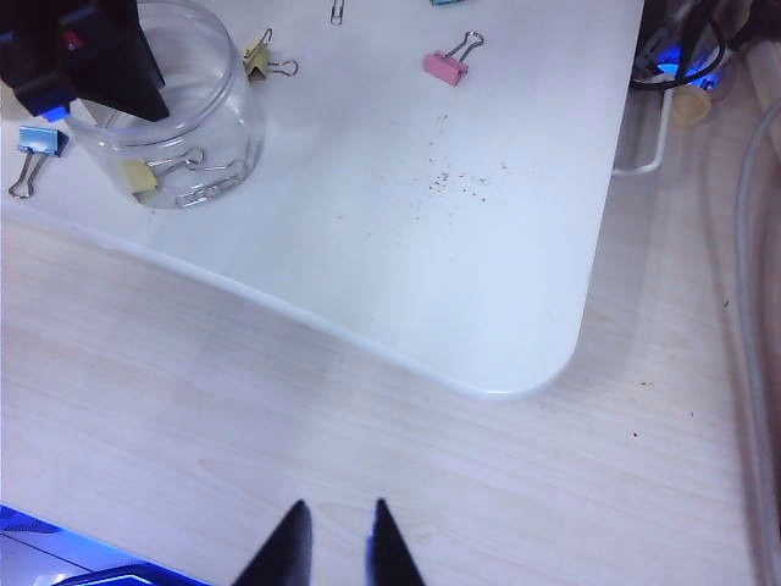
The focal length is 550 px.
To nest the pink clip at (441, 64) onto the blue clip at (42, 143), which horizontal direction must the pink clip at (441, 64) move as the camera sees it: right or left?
left
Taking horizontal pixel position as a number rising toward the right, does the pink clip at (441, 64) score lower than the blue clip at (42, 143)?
no
